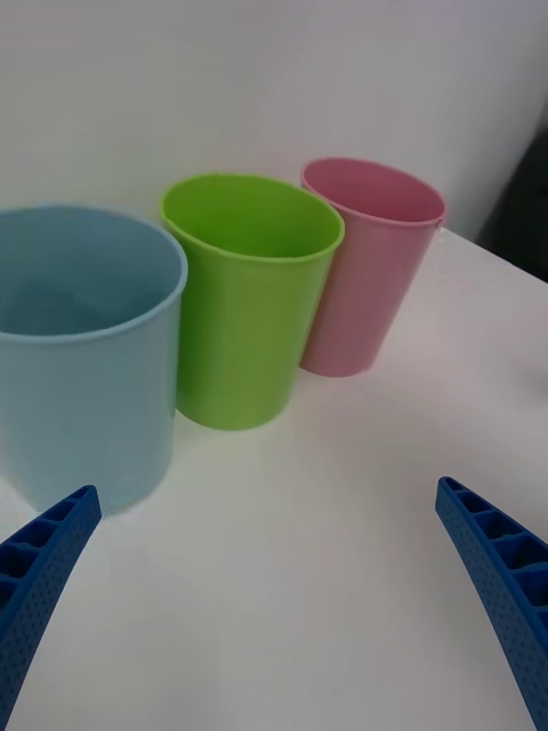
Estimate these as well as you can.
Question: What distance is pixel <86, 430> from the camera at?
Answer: approx. 12.1in

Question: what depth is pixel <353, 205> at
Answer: approx. 22.1in

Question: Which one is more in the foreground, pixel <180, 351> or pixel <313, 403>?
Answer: pixel <180, 351>

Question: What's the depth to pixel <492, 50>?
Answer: approx. 28.3in

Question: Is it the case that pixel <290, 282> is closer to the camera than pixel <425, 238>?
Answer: yes

